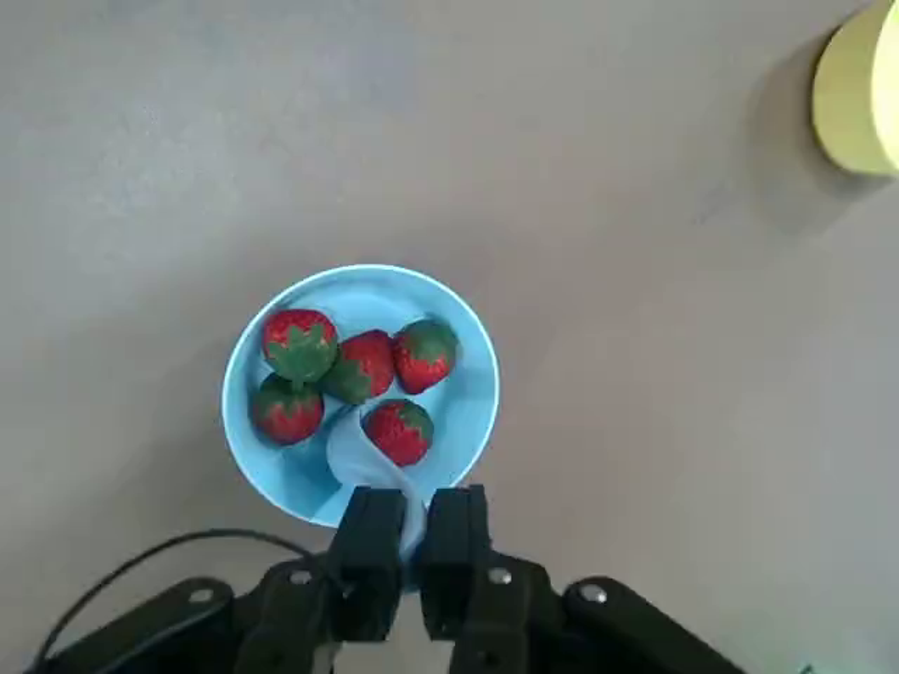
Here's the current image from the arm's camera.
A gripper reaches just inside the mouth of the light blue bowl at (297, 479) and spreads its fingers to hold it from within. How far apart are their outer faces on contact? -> ~0.113 m.
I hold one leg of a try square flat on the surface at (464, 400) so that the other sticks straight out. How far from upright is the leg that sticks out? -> ~72 degrees.
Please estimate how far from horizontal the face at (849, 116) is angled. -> ~75 degrees.
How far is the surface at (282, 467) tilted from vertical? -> ~24 degrees.
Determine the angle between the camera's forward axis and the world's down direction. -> ~22 degrees.
